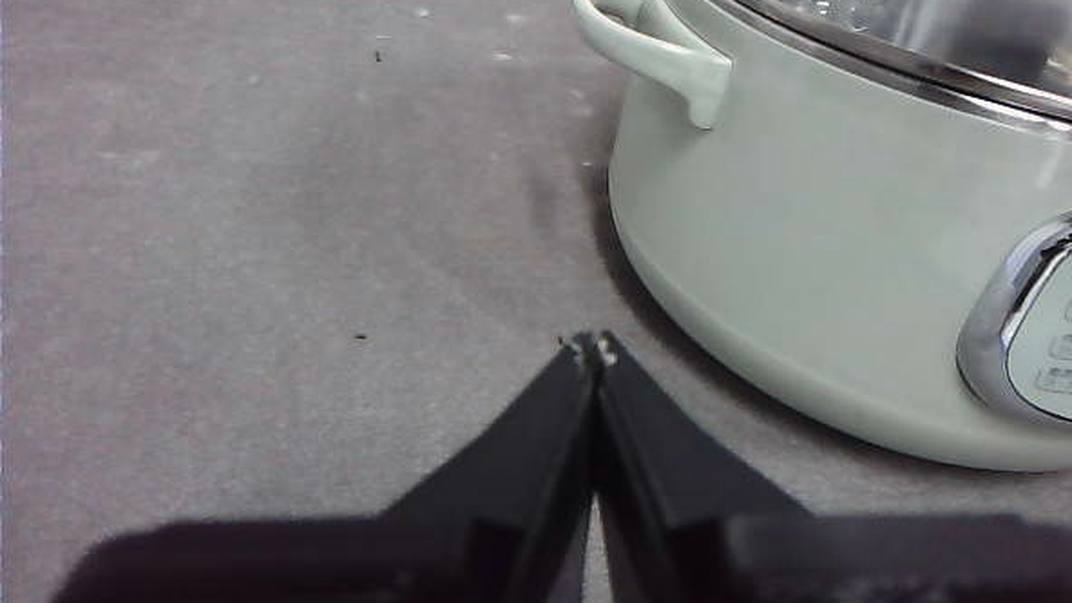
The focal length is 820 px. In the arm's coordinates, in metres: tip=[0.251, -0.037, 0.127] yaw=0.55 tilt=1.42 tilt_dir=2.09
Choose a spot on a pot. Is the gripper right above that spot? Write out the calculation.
Pot: at (851, 248)
Where the gripper would land: below the image
Gap right in the image: about 0.081 m
Gap up in the image: about 0.098 m
Image right, in the arm's axes = (cos(yaw), sin(yaw)) = (cos(0.55), sin(0.55)) = (0.853, 0.523)
Image up, in the arm's axes = (-sin(yaw), cos(yaw)) = (-0.523, 0.853)
Move = gap right * image right + gap up * image up = 0.081 * (0.853, 0.523) + 0.098 * (-0.523, 0.853) = (0.018, 0.126) m
New position = tip + move = (0.251, -0.037) + (0.018, 0.126) = (0.269, 0.089) m
Distance to move = sqrt(0.018^2 + 0.126^2) = 0.127 m
Lined up (within 0.02 m)? 0.127 >= 0.02, so no
